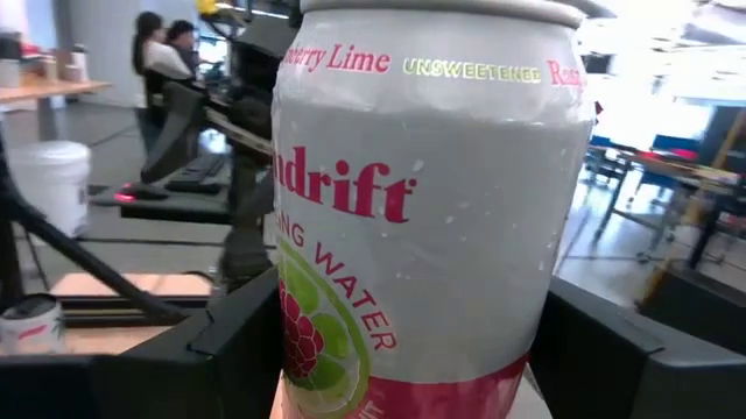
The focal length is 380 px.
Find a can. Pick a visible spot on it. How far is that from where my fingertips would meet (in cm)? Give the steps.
Where the fingertips would meet: pixel (406, 274), depth ≈ 10.9 cm
Can: pixel (434, 106), depth ≈ 5.7 cm
Ahead = object depth - fingertip depth = 5.7 - 10.9 = -5.2 cm
Right of the fingertips ≈ -0.1 cm
Down from the fingertips ≈ -3.4 cm
Total distance = √(ahead² + right² + down²) = √((-5.2)² + (-0.1)² + (-3.4)²) = 6.2 cm
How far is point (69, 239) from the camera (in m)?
0.60
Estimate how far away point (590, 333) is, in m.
0.07
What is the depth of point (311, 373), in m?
0.08
